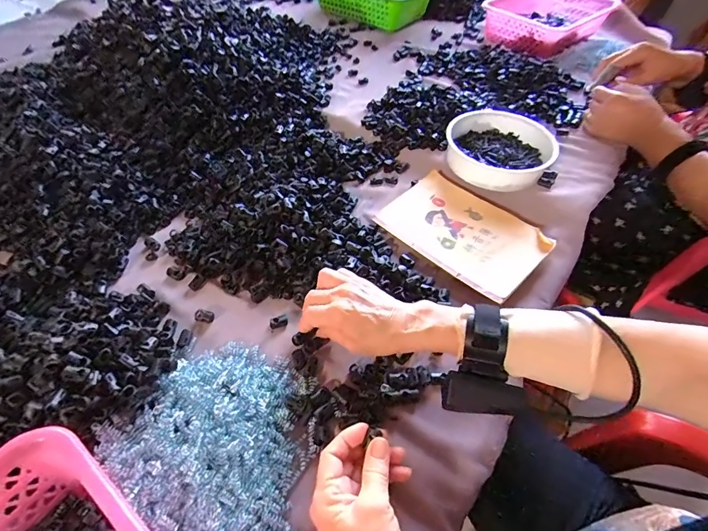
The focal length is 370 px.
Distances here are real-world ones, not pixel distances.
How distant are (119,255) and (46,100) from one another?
361 mm

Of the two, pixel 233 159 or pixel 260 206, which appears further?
pixel 233 159

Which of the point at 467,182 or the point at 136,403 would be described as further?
the point at 467,182

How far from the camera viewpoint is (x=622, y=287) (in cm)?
71.5

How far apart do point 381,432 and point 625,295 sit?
0.633 m

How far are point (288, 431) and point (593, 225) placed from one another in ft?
2.233

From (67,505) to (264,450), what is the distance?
0.160 m

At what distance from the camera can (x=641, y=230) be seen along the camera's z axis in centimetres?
68.5

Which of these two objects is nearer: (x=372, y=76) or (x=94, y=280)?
(x=94, y=280)

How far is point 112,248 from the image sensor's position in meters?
0.480

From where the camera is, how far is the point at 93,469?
27.2 cm

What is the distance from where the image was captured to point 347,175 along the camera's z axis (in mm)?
602

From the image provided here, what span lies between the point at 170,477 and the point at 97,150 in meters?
0.472

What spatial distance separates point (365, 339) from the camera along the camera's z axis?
363mm

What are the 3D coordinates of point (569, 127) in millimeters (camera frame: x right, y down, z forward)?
(393, -252, 683)

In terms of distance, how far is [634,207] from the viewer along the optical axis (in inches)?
26.87

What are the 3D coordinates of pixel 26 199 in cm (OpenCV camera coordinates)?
(-44.3, -9.0, 50.5)

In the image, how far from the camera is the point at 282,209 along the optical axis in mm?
480

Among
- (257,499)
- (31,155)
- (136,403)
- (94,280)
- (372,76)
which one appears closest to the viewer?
(257,499)

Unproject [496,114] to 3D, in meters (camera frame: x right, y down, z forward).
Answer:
(0.240, -0.254, 0.630)

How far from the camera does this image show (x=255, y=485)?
0.317 meters

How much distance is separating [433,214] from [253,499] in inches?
15.96

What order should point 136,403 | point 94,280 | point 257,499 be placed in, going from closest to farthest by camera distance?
point 257,499
point 136,403
point 94,280
